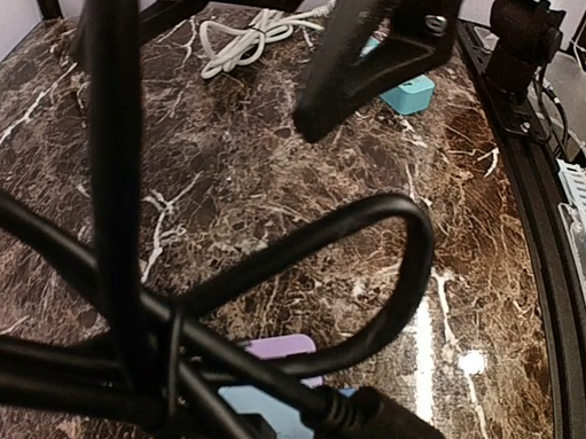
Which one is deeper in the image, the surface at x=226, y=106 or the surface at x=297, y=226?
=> Probably the surface at x=226, y=106.
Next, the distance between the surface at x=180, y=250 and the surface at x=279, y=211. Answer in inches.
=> Straight line: 3.5 inches.
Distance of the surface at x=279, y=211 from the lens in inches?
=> Around 13.0 inches.
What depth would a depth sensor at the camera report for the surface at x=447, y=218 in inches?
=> The camera is 13.3 inches from the surface at x=447, y=218.
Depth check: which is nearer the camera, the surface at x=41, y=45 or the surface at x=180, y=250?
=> The surface at x=180, y=250 is closest.
